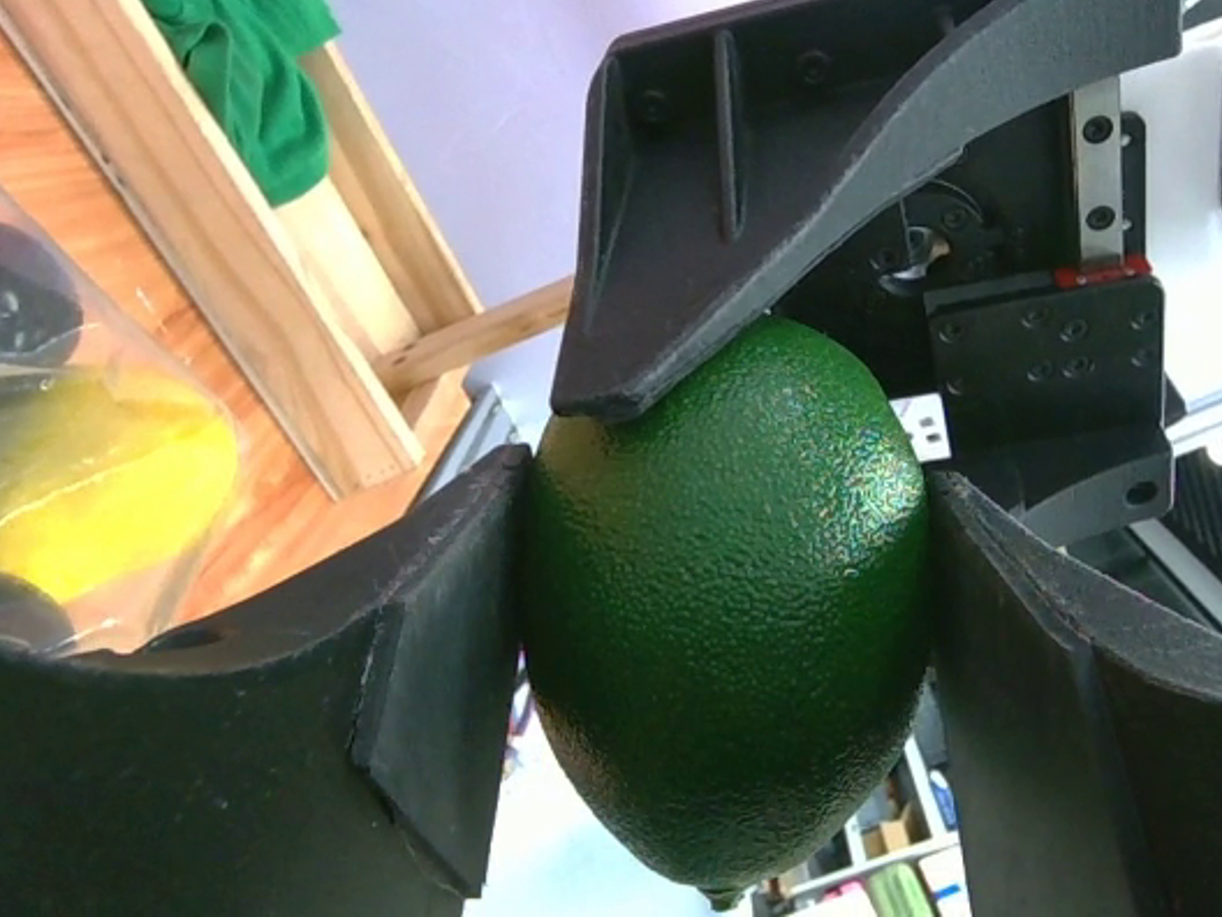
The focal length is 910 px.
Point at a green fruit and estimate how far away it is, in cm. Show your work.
Position in the image: (725, 552)
Edges: (647, 416), (838, 825)
Size in pixels = √((838 − 647)² + (825 − 416)²) = 451 px
Actual size ≈ 5.9 cm
Distance from the camera = focal length × actual size ÷ size in pixels = 910 × 5.9 ÷ 451 = 11.9 cm
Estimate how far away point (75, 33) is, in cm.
39.2
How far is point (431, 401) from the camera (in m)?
0.547
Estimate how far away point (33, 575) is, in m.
0.244
